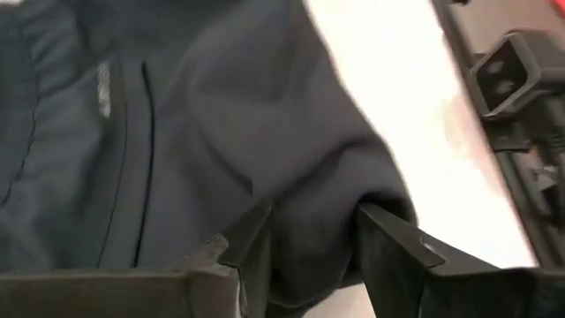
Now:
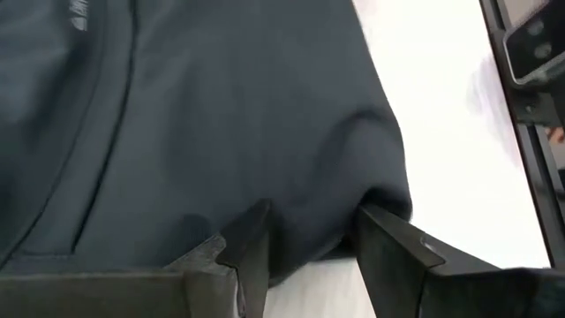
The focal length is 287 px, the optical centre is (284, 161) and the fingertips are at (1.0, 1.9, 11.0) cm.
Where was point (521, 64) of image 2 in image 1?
[489, 98]
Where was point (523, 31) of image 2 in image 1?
[484, 69]
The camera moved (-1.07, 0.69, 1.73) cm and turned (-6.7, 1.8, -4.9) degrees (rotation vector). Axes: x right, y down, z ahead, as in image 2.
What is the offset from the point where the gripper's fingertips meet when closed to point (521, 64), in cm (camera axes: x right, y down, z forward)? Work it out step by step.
Same point in image 1: (489, 98)
Lens distortion: small
With the camera's turn undone = (489, 98) rotated by (6.7, -1.8, 4.9) degrees = (487, 81)
Shift in x = 487 - 521 = -34 px
Pixels from centre = 487 - 284 = 203 px
Depth = (focal length * move right - pixels from centre * move ahead) / shift = (287 * (-1.07) - 203 * 1.73) / (-34) = (-307.09 - 351.19) / (-34) = -658.28 / (-34) = 19.4 cm
Right of the camera ≈ 16.2 cm
Down from the camera ≈ -6.7 cm
Offset = (right, down, depth) - fingertips = (16.2, -6.7, 19.4) - (1.0, 1.9, 11.0) = (15.2, -8.6, 8.4) cm
Would closing now pinch that exact spot? no
